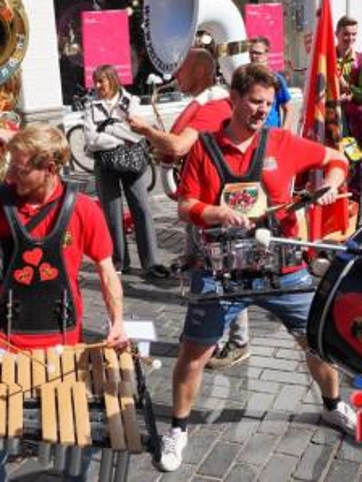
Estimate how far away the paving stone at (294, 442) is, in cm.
343.0
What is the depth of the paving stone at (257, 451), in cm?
338.3
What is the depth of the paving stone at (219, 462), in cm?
330.7
